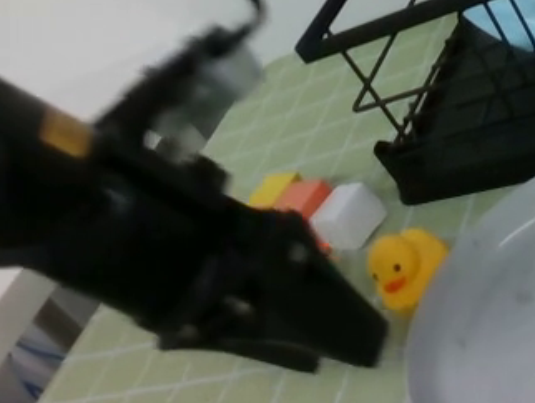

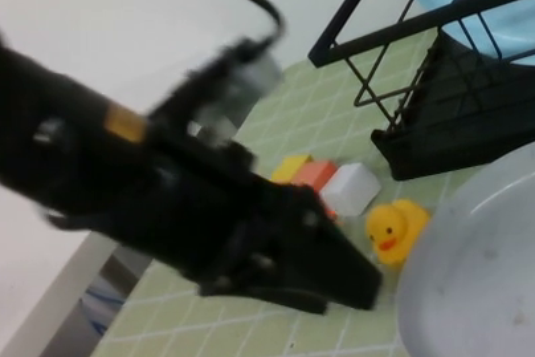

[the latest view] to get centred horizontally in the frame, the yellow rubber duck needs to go left.
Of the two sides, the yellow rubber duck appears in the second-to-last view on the right.
